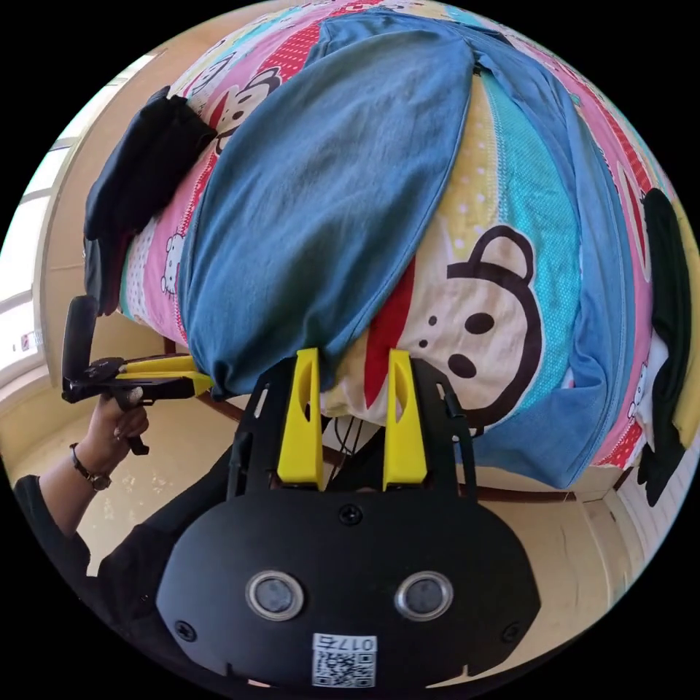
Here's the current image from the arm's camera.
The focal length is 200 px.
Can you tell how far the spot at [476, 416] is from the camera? Approximately 147 millimeters
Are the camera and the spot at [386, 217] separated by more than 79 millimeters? Yes
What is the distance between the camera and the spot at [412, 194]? Approximately 109 millimeters
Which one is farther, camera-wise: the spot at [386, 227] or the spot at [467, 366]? The spot at [467, 366]
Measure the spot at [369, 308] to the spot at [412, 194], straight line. Approximately 89 millimeters
